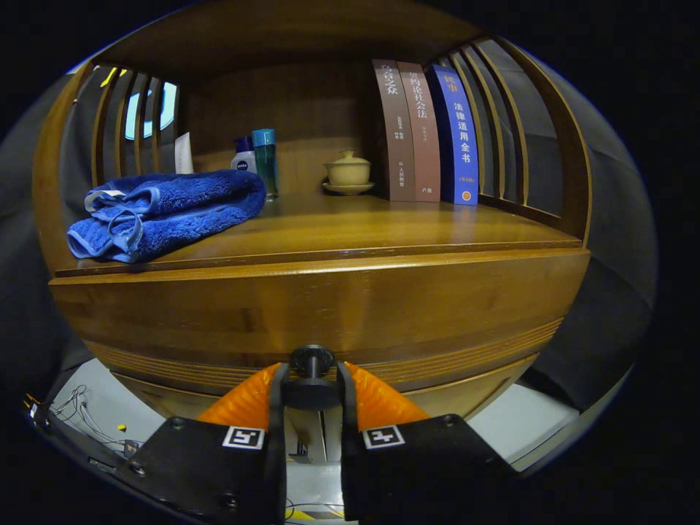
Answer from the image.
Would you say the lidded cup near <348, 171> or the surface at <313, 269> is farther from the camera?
lidded cup near <348, 171>
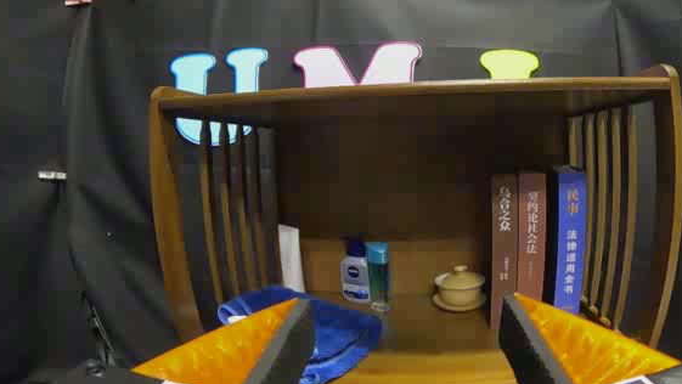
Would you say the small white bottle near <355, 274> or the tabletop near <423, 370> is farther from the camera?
small white bottle
